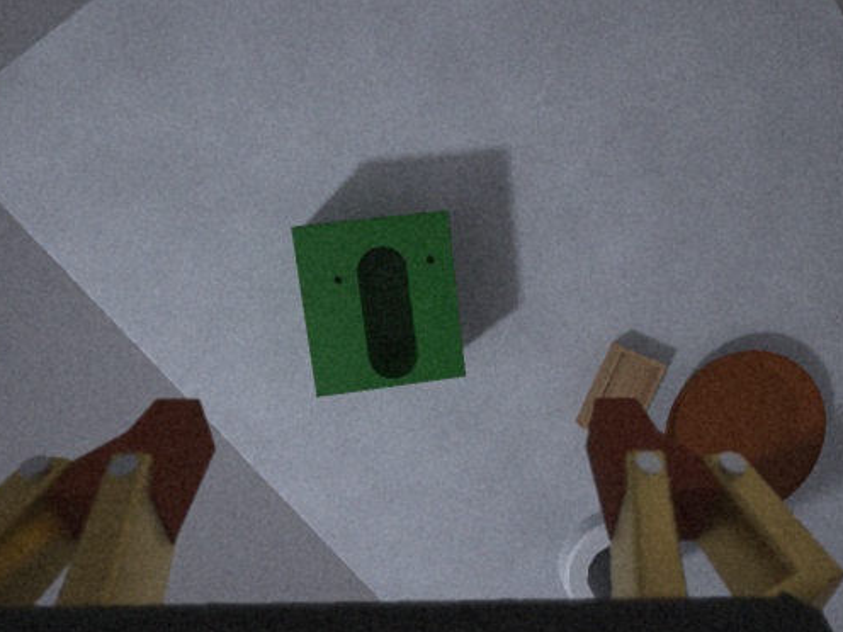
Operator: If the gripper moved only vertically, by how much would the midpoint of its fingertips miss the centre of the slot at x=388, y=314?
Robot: ~2 centimeters.
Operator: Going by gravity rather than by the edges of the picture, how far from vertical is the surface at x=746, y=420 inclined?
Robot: ~90 degrees.
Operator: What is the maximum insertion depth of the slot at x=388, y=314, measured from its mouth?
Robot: ~5 centimeters.
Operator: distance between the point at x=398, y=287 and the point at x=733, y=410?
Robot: ~30 centimeters.
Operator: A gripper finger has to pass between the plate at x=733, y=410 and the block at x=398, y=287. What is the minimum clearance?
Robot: ~18 centimeters.
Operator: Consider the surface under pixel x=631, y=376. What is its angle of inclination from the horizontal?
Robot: ~0 degrees.
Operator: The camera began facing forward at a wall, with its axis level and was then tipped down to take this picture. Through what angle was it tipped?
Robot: ~79 degrees.
